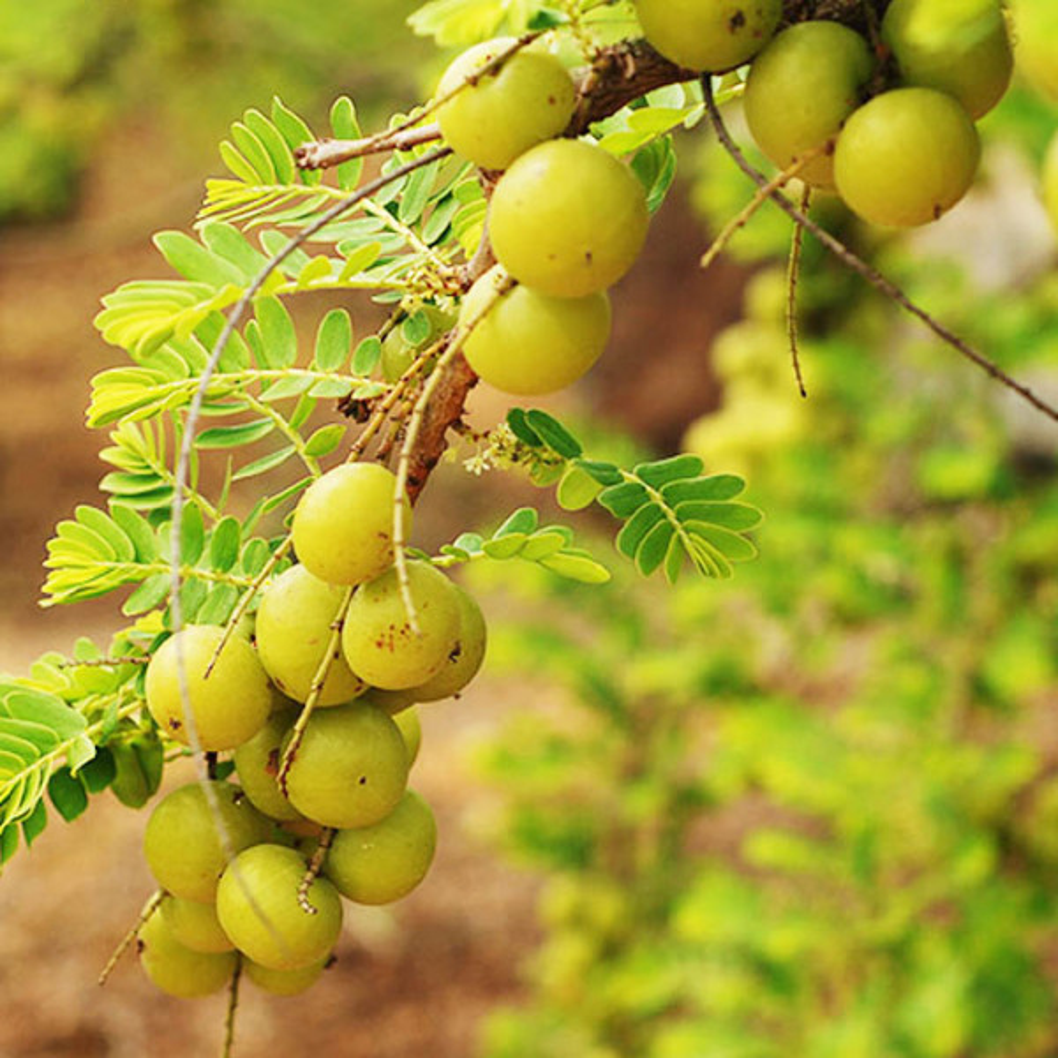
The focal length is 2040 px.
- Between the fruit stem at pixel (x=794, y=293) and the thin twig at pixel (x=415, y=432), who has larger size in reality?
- The thin twig
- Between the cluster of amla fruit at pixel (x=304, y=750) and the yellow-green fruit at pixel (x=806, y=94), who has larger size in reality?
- The cluster of amla fruit
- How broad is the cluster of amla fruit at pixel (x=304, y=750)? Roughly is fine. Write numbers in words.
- Seven centimetres
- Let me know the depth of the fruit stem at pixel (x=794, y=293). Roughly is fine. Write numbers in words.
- Forty-five centimetres
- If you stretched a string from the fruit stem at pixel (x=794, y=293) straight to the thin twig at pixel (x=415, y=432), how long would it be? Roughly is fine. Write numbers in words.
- Nine centimetres
